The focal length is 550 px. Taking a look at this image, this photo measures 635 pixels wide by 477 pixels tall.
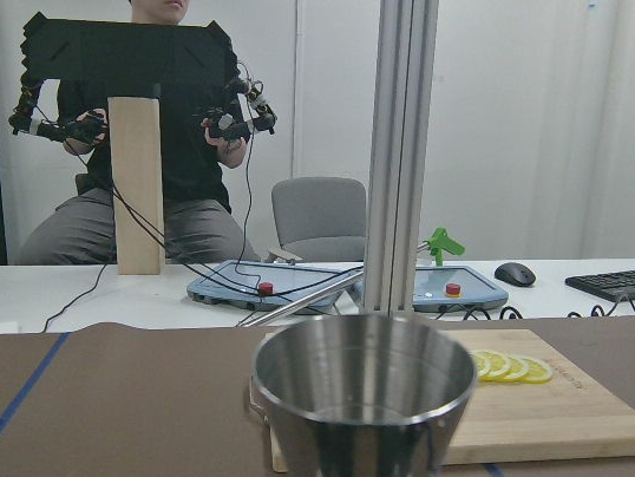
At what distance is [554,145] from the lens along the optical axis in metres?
2.730

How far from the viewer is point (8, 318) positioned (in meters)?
0.982

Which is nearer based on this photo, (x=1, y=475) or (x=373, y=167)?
(x=1, y=475)

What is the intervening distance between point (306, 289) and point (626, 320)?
0.558 meters

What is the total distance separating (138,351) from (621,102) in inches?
98.66

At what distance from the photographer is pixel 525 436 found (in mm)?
446

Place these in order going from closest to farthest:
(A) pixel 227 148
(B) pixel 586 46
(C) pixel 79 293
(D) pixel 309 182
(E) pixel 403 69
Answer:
1. (E) pixel 403 69
2. (C) pixel 79 293
3. (A) pixel 227 148
4. (D) pixel 309 182
5. (B) pixel 586 46

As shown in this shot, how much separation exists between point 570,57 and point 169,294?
231.6 centimetres

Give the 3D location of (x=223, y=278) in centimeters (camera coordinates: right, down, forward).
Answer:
(-19.8, 8.4, 115.4)

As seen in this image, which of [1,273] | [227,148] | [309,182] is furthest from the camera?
[309,182]

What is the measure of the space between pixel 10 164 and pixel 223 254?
4.583 feet

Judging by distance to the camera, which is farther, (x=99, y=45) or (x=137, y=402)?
(x=99, y=45)

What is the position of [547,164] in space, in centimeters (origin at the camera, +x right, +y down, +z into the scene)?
(115.1, -37.0, 277.2)

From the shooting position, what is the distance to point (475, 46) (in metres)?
2.620

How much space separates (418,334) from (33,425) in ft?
1.341

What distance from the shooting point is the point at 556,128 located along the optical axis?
8.902 feet

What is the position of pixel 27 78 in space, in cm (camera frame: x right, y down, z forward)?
(-62.4, -34.4, 119.0)

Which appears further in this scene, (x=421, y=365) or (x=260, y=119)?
(x=260, y=119)

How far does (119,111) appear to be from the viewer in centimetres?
119.1

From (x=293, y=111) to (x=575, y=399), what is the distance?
2.192 m

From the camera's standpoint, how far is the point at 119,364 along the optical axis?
23.09 inches

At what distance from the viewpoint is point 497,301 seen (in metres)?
1.095

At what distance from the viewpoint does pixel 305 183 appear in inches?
86.12
